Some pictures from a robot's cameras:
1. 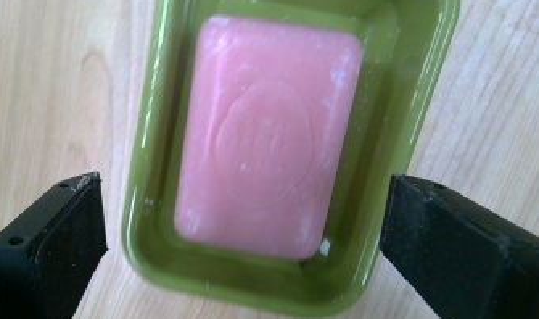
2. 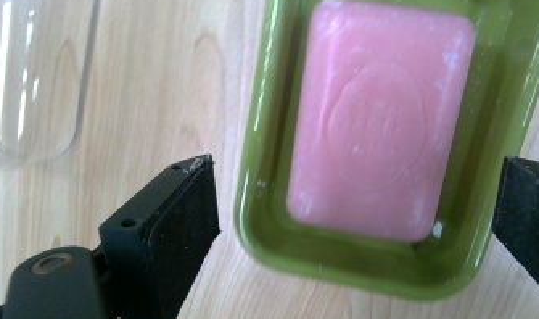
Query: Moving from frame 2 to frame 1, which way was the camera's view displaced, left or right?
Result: right
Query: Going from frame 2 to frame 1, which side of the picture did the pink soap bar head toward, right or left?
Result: left
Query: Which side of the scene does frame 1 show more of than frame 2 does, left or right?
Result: right
